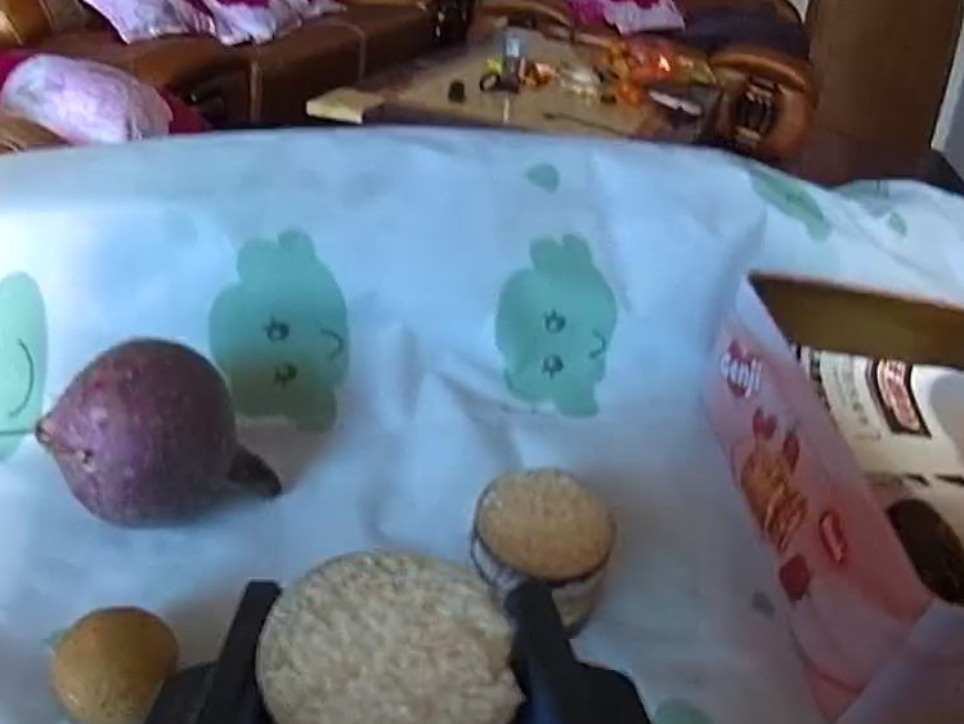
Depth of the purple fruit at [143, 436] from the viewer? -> Around 17.6 centimetres.
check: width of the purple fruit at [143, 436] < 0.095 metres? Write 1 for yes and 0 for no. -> 1
